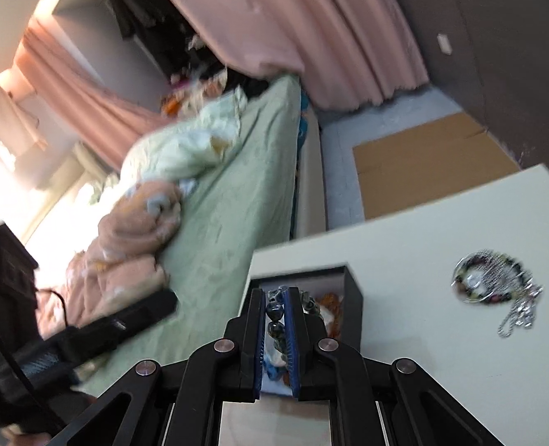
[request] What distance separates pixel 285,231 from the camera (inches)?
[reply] 21.4 in.
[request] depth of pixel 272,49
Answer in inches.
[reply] Estimated at 46.1 in.
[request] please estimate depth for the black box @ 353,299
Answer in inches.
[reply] That's 8.1 in.
